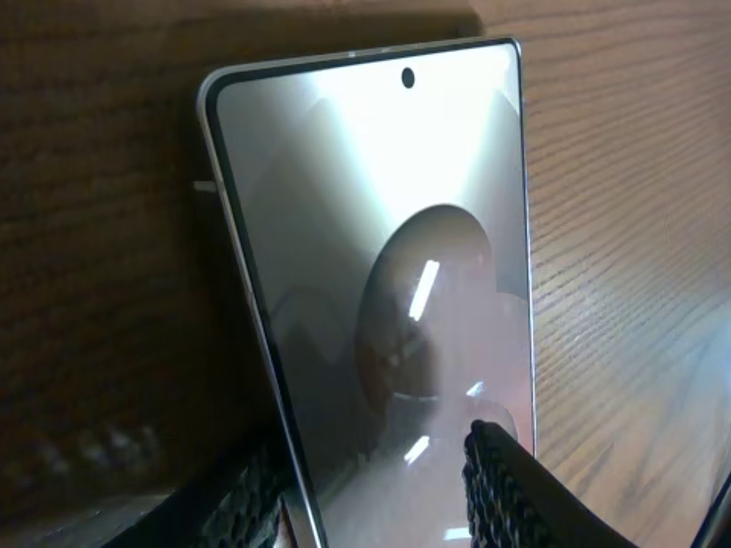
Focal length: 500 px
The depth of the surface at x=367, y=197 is 0.09 metres.
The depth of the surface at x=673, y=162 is 0.20 metres.
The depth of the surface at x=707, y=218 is 0.23 metres.
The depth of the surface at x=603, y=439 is 0.20 metres.
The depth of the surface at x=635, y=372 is 0.21 metres.
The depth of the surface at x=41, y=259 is 0.07 metres.
